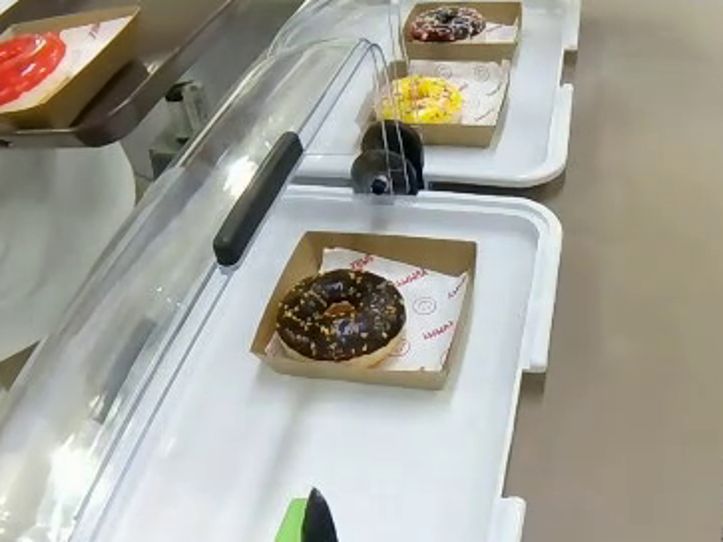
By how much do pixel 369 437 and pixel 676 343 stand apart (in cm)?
23.2

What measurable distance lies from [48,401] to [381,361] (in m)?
0.245

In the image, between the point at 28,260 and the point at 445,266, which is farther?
the point at 28,260

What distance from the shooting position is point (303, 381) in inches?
20.05

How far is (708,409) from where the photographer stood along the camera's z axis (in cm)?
44.5

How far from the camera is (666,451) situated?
427mm

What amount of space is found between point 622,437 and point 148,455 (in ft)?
1.061

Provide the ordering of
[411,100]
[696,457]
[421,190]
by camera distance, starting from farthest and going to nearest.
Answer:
[411,100] > [421,190] > [696,457]

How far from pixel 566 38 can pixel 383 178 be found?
1.210 ft

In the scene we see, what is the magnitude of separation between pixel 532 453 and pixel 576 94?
0.460 meters

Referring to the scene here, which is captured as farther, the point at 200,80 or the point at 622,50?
the point at 200,80

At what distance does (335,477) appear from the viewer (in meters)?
0.448

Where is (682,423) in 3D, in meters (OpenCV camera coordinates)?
(0.212, 0.103, 0.440)

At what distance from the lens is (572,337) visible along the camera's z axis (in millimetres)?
509

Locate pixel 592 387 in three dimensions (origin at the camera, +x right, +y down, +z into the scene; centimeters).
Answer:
(15.8, 8.1, 47.4)

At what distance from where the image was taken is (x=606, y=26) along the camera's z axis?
2.875ft

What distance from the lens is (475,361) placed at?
499mm

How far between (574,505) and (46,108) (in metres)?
0.404

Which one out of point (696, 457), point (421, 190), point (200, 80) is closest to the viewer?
point (696, 457)

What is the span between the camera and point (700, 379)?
0.463 m

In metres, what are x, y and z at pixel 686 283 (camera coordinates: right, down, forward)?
(0.255, 0.010, 0.529)

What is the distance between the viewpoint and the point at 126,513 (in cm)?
45.0

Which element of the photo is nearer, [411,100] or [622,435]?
[622,435]
